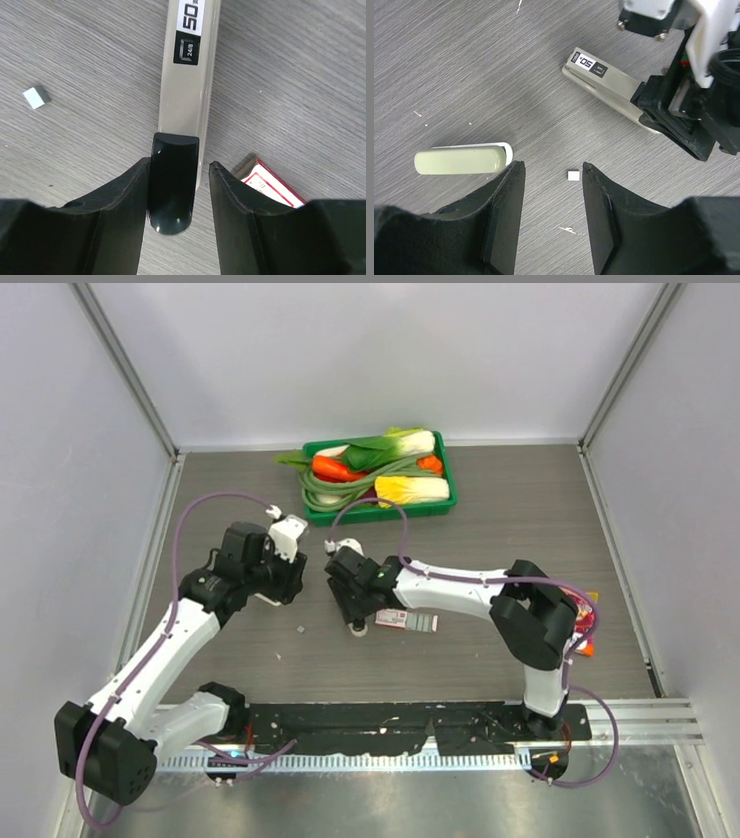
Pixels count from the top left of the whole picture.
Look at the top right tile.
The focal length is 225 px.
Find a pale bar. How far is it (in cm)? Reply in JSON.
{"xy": [460, 161], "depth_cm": 23.9}
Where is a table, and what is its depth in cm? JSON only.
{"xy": [460, 57], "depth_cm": 27.6}
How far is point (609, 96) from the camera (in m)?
0.259
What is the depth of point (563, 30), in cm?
27.6
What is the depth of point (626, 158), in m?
0.291
